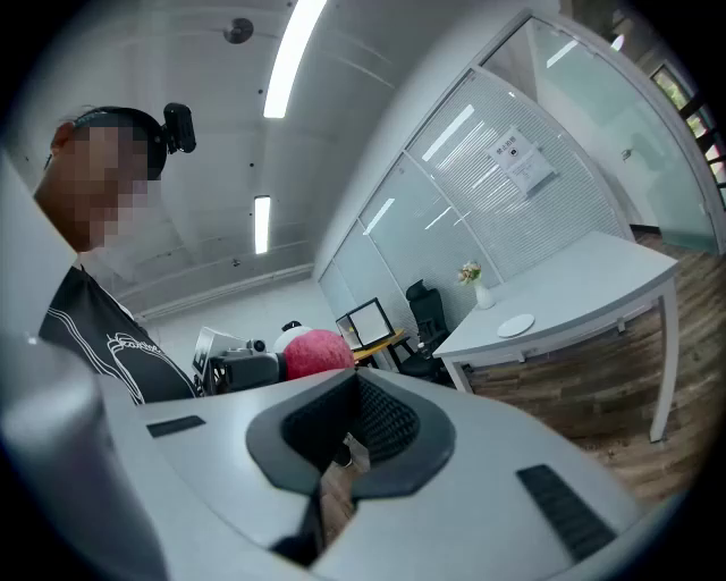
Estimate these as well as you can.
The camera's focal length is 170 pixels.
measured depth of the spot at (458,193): 133.4 centimetres.
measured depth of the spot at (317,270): 414.9 centimetres.
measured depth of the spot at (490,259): 129.2 centimetres.
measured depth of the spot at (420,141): 140.3 centimetres.
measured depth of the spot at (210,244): 290.7 centimetres.
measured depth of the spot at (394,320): 249.0 centimetres.
